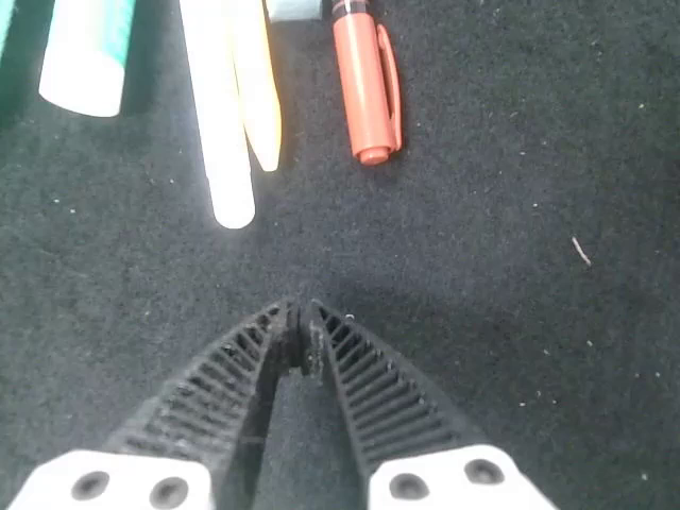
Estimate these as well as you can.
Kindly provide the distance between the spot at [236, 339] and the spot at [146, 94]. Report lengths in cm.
8.5 cm

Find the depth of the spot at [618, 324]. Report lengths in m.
0.145 m

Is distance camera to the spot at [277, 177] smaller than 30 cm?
Yes

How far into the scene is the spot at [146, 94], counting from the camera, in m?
0.149 m

